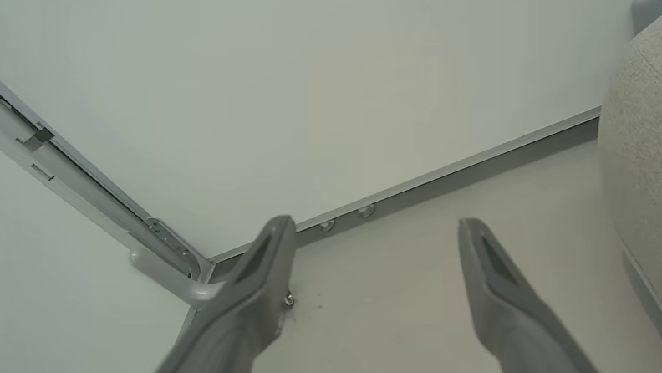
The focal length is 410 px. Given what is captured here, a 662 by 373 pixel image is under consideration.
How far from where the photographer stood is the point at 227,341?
7.5 centimetres

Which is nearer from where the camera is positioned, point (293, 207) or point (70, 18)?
point (70, 18)

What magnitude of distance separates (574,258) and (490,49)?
329mm

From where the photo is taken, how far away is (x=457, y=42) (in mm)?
597

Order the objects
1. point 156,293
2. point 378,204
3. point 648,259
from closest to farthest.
point 648,259 → point 156,293 → point 378,204

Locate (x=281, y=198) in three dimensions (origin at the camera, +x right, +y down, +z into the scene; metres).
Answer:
(-0.097, 0.025, 0.826)

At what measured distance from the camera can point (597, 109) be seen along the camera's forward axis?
64.0cm

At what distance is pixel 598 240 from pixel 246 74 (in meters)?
0.587

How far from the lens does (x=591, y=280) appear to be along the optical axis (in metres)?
0.525

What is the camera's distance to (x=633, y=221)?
35.0cm

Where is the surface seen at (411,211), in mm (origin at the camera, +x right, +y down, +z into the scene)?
(165, 51, 824)

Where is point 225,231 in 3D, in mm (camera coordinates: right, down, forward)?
(-225, 97, 902)

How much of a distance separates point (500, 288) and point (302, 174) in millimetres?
707

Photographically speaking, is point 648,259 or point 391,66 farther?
point 391,66

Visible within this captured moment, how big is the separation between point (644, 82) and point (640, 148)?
53 mm

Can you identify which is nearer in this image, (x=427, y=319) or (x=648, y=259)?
(x=648, y=259)

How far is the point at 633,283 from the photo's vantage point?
0.490m

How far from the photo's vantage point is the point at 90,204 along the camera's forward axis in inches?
29.38

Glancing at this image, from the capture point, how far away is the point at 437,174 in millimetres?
750

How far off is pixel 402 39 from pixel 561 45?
0.769 ft

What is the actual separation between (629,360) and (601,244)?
6.68 inches

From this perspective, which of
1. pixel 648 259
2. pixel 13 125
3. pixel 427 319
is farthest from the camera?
pixel 13 125

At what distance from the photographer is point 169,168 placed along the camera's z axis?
2.639ft
